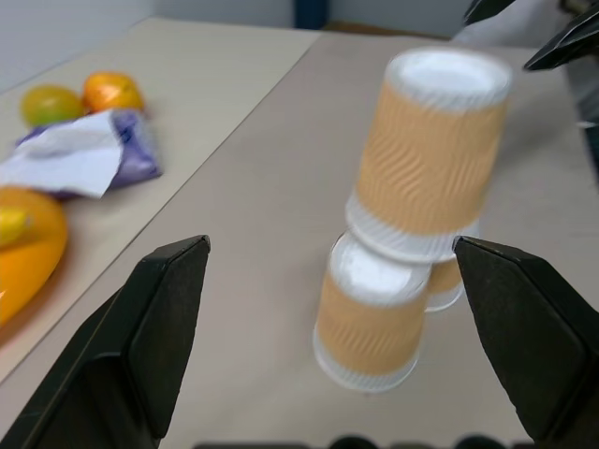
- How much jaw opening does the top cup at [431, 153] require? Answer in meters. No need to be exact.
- Something like 0.06 m.
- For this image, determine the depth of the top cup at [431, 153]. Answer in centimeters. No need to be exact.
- Somewhere near 15 cm.
